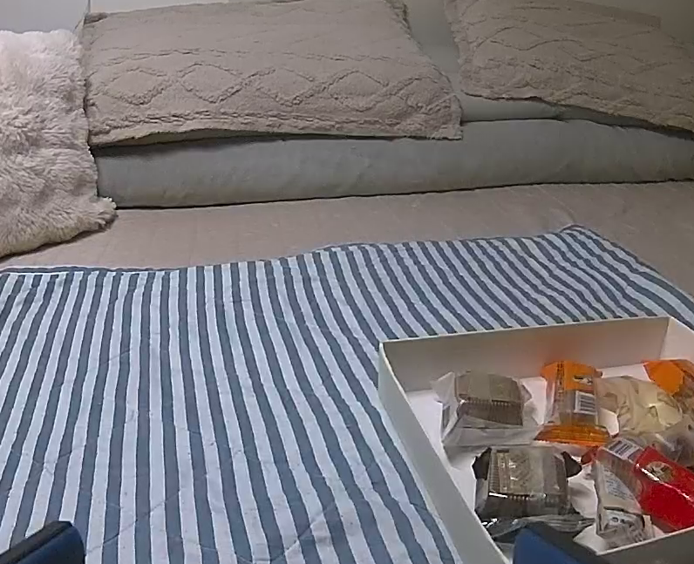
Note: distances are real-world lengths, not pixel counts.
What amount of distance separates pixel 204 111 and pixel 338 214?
302 millimetres

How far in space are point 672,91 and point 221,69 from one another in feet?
3.25

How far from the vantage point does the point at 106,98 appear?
1074 millimetres

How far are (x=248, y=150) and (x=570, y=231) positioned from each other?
57.4 centimetres

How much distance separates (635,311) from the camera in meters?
0.74

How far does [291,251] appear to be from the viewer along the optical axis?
3.060 ft

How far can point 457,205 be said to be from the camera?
1.16 metres

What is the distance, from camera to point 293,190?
1178mm

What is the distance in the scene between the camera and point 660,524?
39.3 cm

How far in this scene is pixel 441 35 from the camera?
59.07 inches

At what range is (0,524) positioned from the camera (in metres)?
0.38

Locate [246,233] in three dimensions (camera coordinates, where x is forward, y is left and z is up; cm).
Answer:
(100.9, 15.6, 7.7)

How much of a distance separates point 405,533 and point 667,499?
0.18 meters

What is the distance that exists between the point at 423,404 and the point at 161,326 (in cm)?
30.4

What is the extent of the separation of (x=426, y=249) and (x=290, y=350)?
31.7 centimetres

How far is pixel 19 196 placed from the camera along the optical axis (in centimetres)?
87.7

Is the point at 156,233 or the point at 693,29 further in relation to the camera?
the point at 693,29

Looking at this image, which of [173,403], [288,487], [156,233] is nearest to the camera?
[288,487]

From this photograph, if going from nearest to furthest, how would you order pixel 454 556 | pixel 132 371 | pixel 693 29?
pixel 454 556 < pixel 132 371 < pixel 693 29

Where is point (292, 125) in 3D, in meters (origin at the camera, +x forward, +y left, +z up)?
(1.169, 0.096, 0.289)

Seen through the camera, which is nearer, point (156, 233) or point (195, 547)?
point (195, 547)

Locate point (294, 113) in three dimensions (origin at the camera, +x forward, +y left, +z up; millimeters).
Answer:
(1167, 92, 310)

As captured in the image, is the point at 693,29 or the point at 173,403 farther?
the point at 693,29
